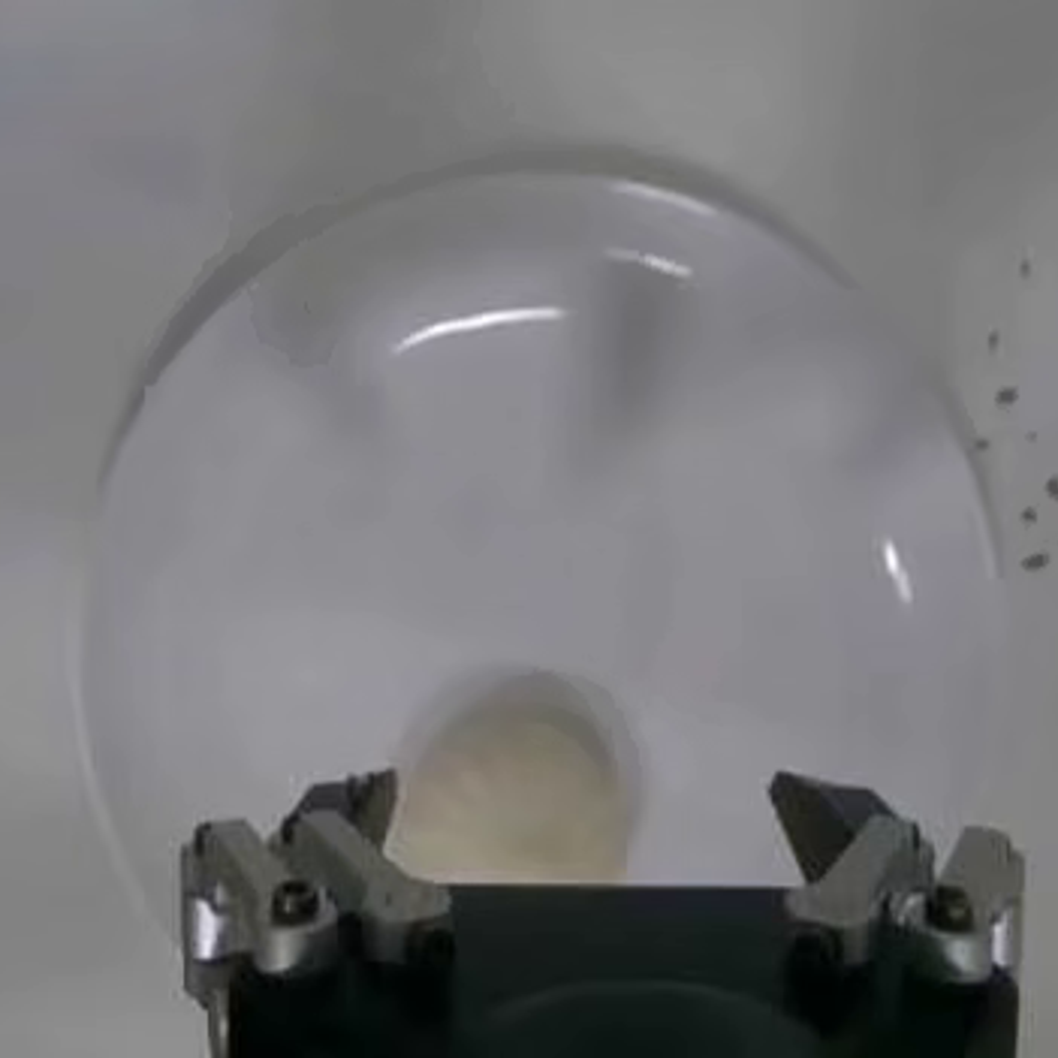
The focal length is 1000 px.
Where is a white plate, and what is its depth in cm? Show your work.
Location: (541, 432)
Endpoints: (98, 550), (981, 514)
Size in the image = √((981 − 98)² + (550 − 514)²) = 884 px
True size ≈ 30.6 cm
Distance from the camera = focal length × true size ÷ size in the image = 1000 × 30.6 ÷ 884 = 34.6 cm
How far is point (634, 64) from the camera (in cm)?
36.2
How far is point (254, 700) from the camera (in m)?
0.34
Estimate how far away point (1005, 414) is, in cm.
38.3
